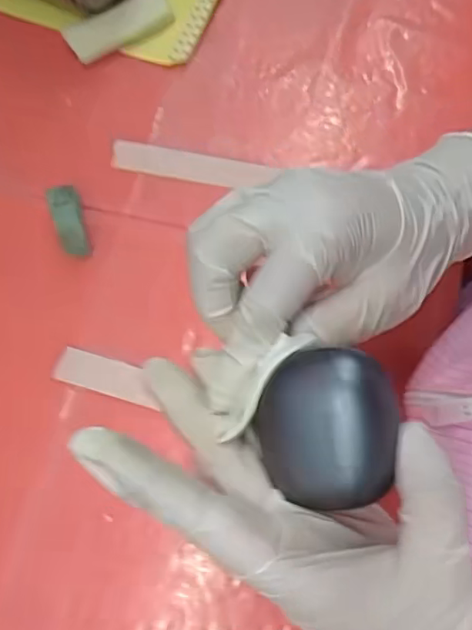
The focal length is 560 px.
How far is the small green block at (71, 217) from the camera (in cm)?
32.5
